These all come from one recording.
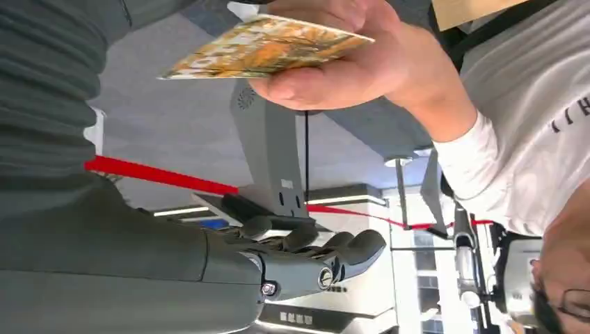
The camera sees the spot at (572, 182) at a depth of 1.8 feet.
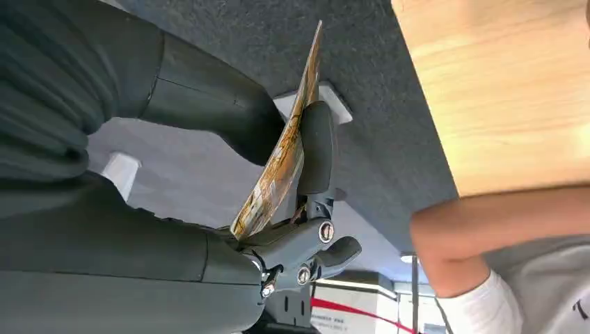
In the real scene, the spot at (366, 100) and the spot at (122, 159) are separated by 7.1 feet, point to point.
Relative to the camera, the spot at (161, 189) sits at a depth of 10.5 feet.
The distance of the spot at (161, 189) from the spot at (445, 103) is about 10.9 feet.
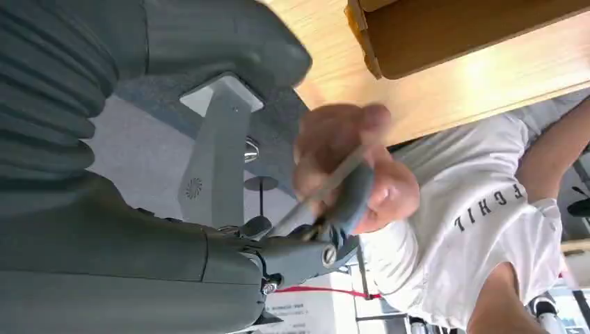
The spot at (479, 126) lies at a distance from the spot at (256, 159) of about 5.1 feet.
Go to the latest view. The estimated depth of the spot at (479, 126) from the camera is 2.3 feet.
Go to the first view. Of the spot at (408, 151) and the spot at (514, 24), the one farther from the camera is the spot at (408, 151).
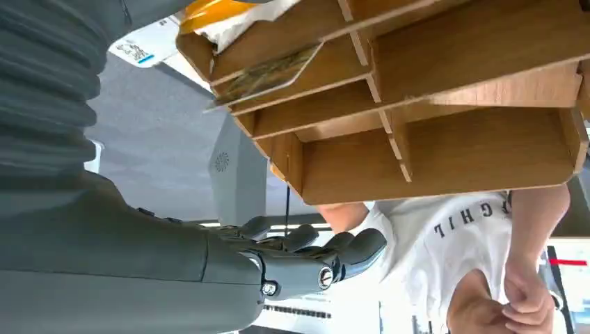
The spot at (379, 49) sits 0.6 feet from the camera.
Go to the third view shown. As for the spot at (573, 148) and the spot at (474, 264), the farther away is the spot at (573, 148).
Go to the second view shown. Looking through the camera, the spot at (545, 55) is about 0.8 feet away.
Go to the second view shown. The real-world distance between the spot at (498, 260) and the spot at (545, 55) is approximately 1.7 feet.
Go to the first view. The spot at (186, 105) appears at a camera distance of 7.7 feet.
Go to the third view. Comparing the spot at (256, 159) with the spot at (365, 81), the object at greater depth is the spot at (256, 159).
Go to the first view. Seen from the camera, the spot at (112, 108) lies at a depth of 7.9 feet.
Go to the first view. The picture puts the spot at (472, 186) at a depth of 1.9 feet.
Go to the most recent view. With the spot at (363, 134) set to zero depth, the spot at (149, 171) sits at 10.2 feet.
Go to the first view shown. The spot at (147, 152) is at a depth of 11.3 feet.
